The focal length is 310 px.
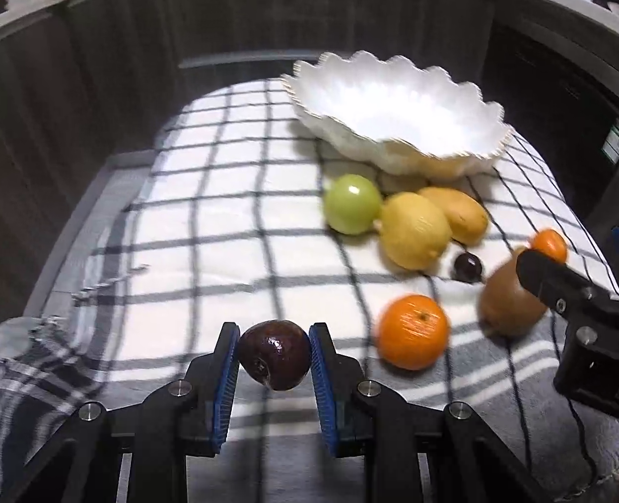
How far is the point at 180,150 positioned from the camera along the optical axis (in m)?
0.334

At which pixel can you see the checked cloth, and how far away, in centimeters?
[198, 235], 25.0 centimeters

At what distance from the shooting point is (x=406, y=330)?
0.547 feet

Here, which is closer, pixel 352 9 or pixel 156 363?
pixel 156 363

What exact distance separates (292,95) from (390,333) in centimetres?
27.4

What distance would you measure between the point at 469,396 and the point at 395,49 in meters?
0.948

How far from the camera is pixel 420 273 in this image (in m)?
0.234

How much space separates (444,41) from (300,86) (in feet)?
2.426

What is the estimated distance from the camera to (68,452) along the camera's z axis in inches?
1.58

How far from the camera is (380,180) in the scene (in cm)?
31.0

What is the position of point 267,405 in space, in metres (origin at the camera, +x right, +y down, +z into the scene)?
(-0.023, 0.093, 0.167)

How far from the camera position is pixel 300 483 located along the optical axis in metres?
0.136

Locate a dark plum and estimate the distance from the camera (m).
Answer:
(274,355), 0.104 m

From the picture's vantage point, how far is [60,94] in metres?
0.636

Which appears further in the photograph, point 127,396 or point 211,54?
point 211,54

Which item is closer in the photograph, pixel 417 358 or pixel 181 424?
pixel 181 424

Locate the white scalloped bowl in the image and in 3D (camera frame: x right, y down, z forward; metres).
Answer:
(327,81), at (0.032, -0.243, 0.390)

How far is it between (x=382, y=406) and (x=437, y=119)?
0.435 meters

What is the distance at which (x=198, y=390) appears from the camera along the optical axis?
69mm

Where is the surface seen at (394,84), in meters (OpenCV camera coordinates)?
(0.141, -0.262, 0.420)
